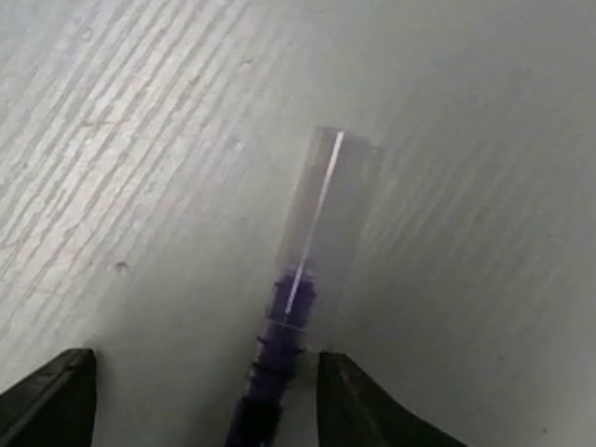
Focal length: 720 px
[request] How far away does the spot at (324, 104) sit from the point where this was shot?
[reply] 14.9 cm
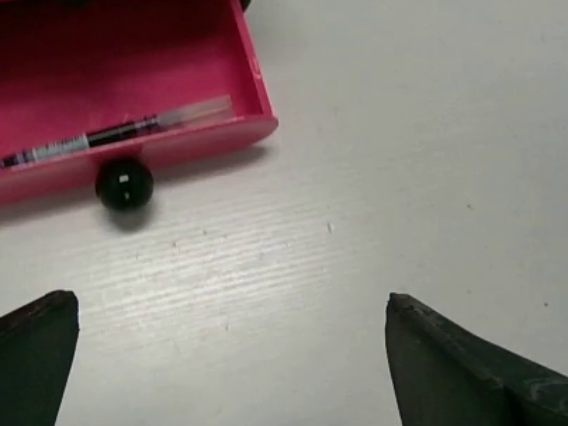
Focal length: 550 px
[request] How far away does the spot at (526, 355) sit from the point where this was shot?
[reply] 32.5 cm
